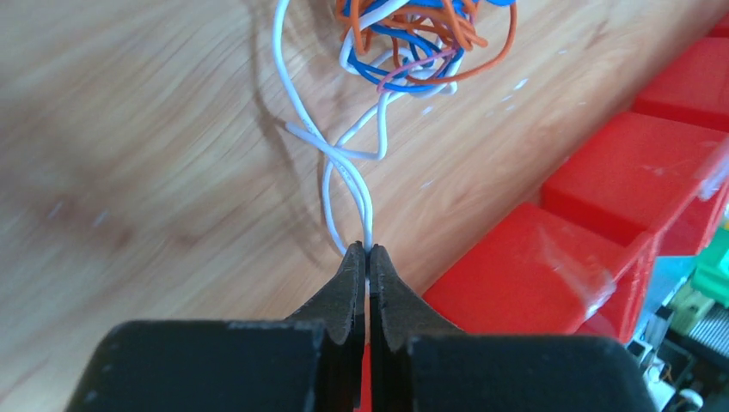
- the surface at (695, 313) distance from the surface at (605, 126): 93 cm
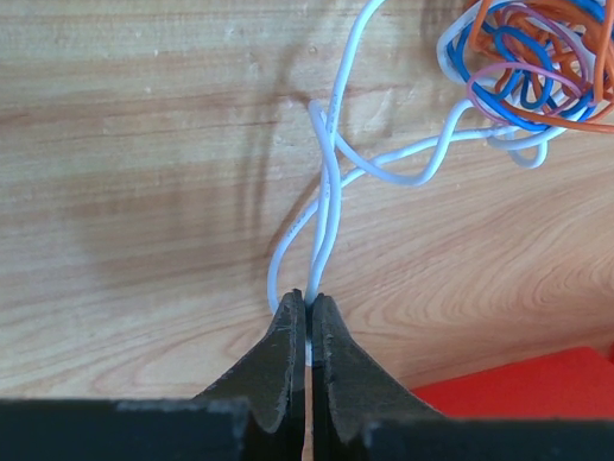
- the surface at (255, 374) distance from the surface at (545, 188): 14 cm
